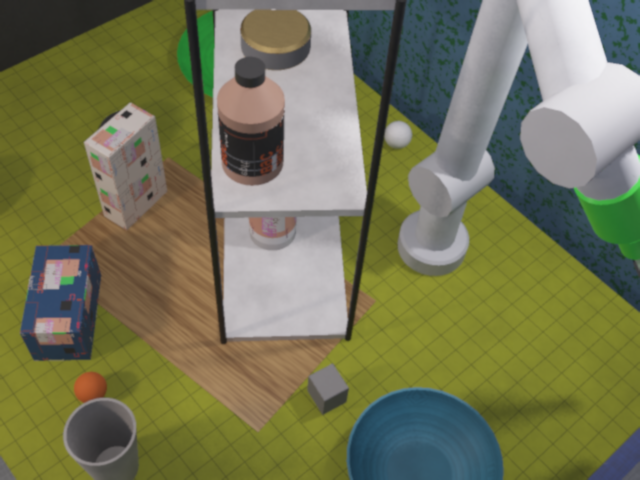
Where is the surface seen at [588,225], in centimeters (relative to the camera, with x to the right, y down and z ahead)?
(38.8, -2.1, 119.5)

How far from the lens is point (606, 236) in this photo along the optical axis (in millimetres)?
775

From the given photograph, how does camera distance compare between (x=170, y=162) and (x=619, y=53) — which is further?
(x=170, y=162)

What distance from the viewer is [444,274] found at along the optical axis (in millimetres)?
1170

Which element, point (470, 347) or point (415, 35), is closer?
point (470, 347)

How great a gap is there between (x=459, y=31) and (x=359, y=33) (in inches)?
9.53

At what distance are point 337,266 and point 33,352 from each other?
1.368 feet

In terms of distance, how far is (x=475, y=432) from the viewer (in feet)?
3.31

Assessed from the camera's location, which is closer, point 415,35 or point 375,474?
point 375,474

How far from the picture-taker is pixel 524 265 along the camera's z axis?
1.19 metres

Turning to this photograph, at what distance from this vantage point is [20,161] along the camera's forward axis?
1.26 m

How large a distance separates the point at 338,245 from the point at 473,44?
15.86 inches

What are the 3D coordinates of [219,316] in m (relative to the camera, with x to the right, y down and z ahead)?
(-0.126, 0.096, 1.032)

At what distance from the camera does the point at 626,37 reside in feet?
3.19

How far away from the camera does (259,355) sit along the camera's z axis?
42.76 inches

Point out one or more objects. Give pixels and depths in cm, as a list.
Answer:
- box [127,165]: 110.6 cm
- bottle [251,124]: 80.7 cm

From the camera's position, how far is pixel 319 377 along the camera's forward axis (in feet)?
3.37

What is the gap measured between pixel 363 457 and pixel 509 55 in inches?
19.47
